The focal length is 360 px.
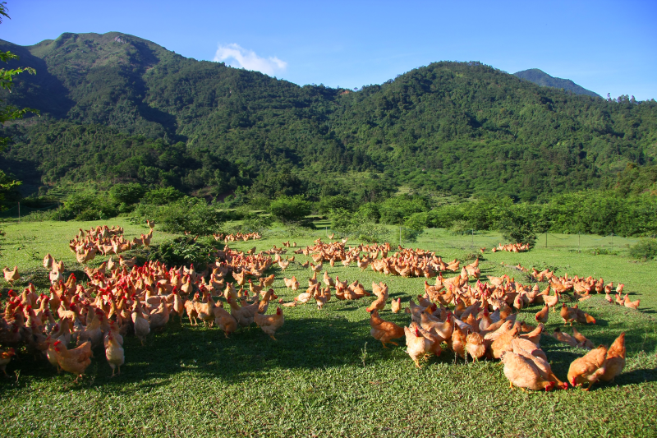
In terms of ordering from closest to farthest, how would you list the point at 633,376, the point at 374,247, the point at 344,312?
the point at 633,376
the point at 344,312
the point at 374,247

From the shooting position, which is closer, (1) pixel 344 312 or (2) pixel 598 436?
(2) pixel 598 436

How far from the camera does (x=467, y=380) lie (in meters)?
4.02

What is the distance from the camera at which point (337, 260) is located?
44.1ft

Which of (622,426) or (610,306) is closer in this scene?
(622,426)

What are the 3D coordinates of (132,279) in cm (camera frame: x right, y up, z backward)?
(-379, -118, -702)

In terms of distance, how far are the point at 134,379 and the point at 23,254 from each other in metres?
8.22

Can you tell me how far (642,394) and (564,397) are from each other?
2.61 ft

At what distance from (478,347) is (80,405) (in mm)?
4250

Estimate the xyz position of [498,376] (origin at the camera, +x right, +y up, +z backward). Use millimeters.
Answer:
(1901, -1759, -4047)

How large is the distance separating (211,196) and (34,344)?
51295mm

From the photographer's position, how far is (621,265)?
41.3 ft

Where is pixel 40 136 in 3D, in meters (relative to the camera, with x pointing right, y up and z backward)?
(-49.78, 14.20, -62.75)

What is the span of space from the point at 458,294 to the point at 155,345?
5.34m

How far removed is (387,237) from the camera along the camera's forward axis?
22.1m

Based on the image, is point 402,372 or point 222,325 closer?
point 402,372

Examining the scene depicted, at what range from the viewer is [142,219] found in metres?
21.0

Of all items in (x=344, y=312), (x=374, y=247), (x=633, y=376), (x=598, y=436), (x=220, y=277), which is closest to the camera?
(x=598, y=436)

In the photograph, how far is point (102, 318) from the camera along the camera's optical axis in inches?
180

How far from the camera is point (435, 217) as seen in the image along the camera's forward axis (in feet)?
106

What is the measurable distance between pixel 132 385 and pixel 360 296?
4847 mm

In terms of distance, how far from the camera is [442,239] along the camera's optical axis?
21.5 m

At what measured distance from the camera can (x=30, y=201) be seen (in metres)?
30.4
